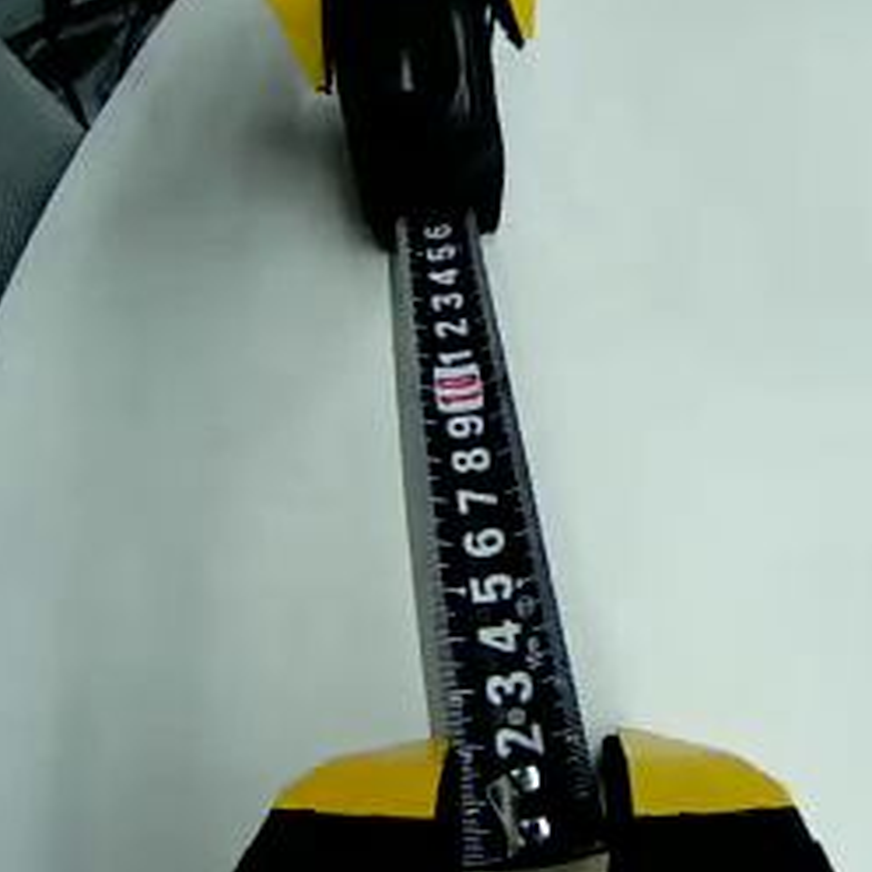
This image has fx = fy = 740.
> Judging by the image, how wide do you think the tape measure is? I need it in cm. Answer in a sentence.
Width-wise, the tape measure comes in at 2.5 centimetres.
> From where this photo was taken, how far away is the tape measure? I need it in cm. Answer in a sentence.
The camera depth at the tape measure is 12.3 centimetres.
